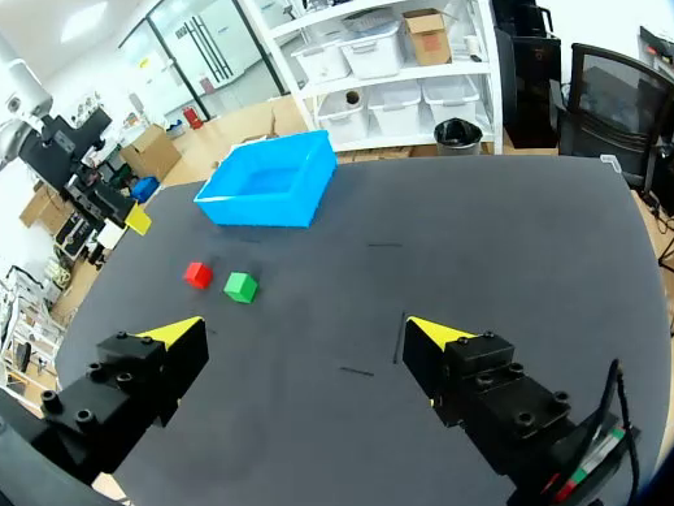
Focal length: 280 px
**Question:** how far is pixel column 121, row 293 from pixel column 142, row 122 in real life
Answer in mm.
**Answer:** 4222 mm

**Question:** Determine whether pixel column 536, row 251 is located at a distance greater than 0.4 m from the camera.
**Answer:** no

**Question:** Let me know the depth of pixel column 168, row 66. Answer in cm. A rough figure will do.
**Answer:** 293 cm

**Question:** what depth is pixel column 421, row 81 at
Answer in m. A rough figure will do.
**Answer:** 1.33 m

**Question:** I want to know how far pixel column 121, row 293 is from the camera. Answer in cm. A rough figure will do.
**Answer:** 48 cm

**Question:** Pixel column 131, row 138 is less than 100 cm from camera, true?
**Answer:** no

